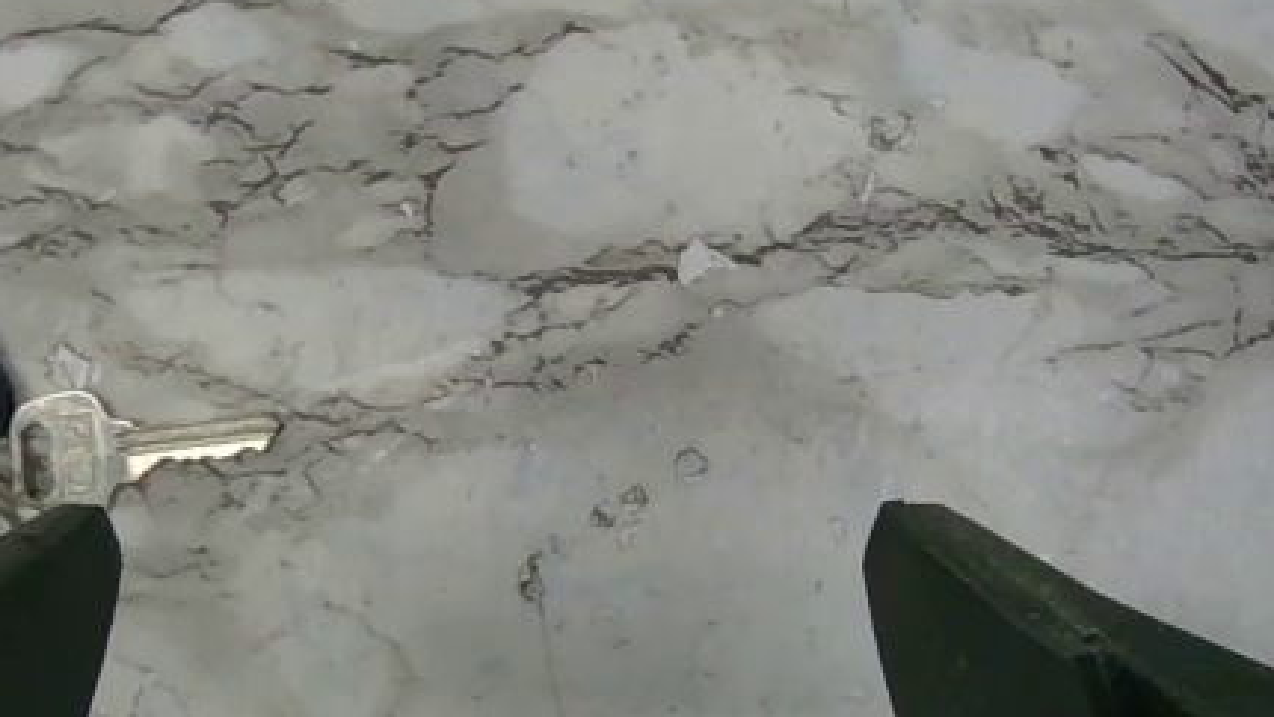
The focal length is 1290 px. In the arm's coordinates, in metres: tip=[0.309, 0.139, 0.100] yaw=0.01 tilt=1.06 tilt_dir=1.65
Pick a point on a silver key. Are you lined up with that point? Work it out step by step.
Silver key: at (131, 445)
Spot straight below the gripper: (571, 556)
Offset right in the picture: about -0.085 m
Offset up in the picture: about 0.022 m
Picture right, in the arm's axes = (cos(yaw), sin(yaw)) = (cos(0.01), sin(0.01)) = (1.000, 0.010)
Picture up, in the arm's axes = (-sin(yaw), cos(yaw)) = (-0.010, 1.000)
Move = offset right * picture right + offset up * picture up = -0.085 * (1.000, 0.010) + 0.022 * (-0.010, 1.000) = (-0.085, 0.021) m
Target = tip + move = (0.309, 0.139) + (-0.085, 0.021) = (0.224, 0.160) m
Length of the move = sqrt((-0.085)^2 + 0.021^2) = 0.088 m
Lined up (within 0.02 m)? 0.088 >= 0.02, so no
